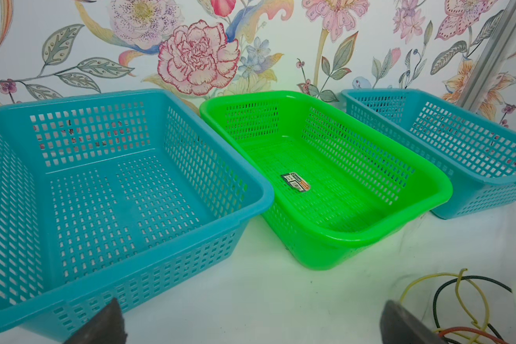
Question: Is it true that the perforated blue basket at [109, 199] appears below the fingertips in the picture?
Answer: no

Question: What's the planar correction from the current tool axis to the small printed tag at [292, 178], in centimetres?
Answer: right by 7.1 centimetres and down by 14.3 centimetres

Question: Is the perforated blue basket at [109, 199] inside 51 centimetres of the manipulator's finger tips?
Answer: yes

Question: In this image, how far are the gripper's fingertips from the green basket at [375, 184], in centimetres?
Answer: 41.5 centimetres

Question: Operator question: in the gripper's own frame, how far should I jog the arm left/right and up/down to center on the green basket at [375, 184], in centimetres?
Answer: right by 21.0 centimetres and down by 14.0 centimetres

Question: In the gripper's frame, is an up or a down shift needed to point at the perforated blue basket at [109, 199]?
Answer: down

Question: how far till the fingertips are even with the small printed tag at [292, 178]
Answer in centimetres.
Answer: 35.8 centimetres

